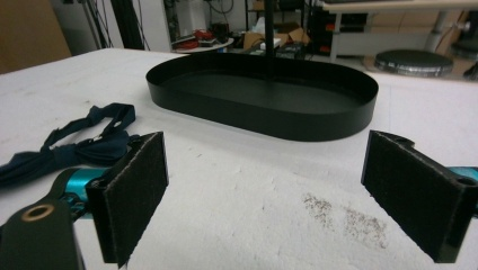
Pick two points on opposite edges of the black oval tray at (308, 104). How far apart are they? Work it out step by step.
Real size ≈ 24.5 cm
Opposite edges: (149, 85), (373, 108)
Apparent size = sqrt((373 - 149)^2 + (108 - 85)^2) = 225 px
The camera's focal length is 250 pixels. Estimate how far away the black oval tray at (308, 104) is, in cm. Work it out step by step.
Depth = focal length * real size / apparent size = 250 * 24.5 / 225 = 27.2 cm
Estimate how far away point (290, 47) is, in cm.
180.3
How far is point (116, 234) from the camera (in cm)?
6.6
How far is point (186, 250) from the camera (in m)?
0.141
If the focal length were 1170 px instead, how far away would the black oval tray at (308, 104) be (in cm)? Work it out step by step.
Depth = focal length * real size / apparent size = 1170 * 24.5 / 225 = 127.4 cm
